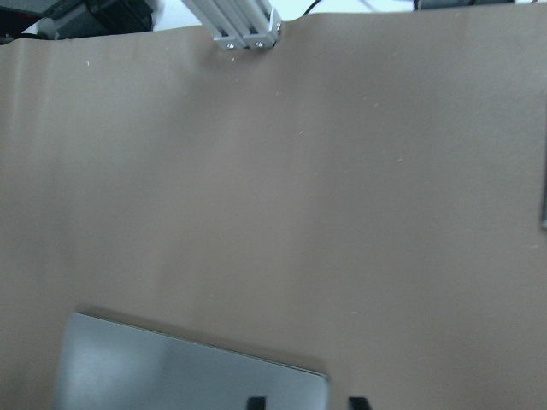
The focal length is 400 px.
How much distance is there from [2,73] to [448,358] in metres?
0.651

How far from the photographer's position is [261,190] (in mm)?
397

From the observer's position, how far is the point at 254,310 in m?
0.384

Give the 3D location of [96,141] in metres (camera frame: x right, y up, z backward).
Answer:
(-0.217, 0.076, -0.480)

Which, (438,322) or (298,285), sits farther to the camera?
(298,285)

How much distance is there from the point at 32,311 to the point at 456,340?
473 mm

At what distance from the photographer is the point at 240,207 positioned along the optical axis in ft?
1.321

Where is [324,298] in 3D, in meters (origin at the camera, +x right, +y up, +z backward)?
(0.046, -0.087, -0.362)

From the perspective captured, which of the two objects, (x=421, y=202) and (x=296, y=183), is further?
(x=296, y=183)

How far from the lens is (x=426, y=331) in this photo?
329mm

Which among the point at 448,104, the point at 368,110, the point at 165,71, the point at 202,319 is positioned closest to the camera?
the point at 448,104

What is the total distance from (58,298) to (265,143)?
1.018 feet

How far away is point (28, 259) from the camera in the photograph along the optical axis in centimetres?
49.4

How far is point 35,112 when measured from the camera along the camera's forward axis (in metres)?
0.522

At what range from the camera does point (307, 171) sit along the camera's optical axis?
383 mm

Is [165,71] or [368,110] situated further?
[165,71]

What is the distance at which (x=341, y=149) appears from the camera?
1.226ft

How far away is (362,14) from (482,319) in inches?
11.67

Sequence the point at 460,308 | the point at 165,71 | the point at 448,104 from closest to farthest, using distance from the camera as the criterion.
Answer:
the point at 460,308 < the point at 448,104 < the point at 165,71

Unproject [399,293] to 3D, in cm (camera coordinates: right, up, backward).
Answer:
(10.8, -7.7, -34.0)

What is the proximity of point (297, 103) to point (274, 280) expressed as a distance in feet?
0.578

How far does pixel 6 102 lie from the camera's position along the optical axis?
0.544 meters
